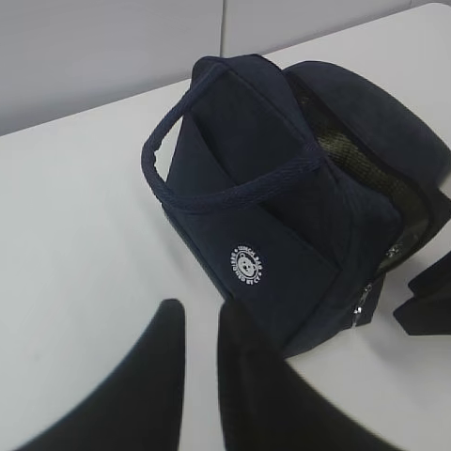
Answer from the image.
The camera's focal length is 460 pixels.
left/right shift for the bag at 296,216 - Right 2.6in
the bag at 296,216 forward distance from tips along the approach axis - 7.2in
